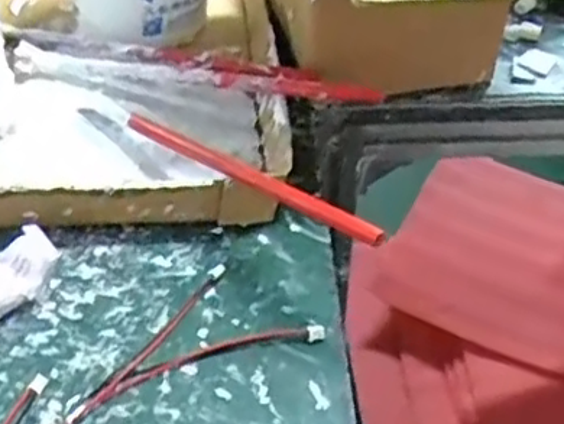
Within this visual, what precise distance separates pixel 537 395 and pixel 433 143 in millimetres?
411

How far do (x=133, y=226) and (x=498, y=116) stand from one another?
0.276 meters

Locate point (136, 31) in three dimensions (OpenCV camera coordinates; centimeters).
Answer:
(-11.2, -14.0, 62.1)

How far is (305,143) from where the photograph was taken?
0.546 meters

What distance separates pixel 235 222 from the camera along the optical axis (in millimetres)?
491

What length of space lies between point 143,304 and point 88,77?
0.216m

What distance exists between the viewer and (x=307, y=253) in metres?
0.480

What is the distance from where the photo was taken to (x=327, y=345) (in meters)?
0.433

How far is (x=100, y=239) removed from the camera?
1.589ft

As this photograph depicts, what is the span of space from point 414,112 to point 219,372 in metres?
0.262

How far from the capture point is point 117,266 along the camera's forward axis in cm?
46.8

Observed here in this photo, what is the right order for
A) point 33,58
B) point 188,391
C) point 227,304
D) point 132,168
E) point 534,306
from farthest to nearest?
point 534,306
point 33,58
point 132,168
point 227,304
point 188,391

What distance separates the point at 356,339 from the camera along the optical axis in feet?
3.333

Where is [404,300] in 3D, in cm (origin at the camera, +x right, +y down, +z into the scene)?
(15.0, 10.8, 101.9)

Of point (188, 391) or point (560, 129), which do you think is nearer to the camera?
point (188, 391)

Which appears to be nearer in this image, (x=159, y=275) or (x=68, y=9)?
(x=159, y=275)

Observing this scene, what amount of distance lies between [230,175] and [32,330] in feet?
0.450

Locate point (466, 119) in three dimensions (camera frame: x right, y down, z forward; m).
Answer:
(0.133, -0.067, 0.595)

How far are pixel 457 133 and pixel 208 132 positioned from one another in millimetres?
185

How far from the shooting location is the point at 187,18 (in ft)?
2.073

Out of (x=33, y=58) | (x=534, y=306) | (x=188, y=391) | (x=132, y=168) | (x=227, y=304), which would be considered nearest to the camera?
(x=188, y=391)

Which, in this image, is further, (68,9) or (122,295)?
(68,9)

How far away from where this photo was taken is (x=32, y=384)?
1.325 feet
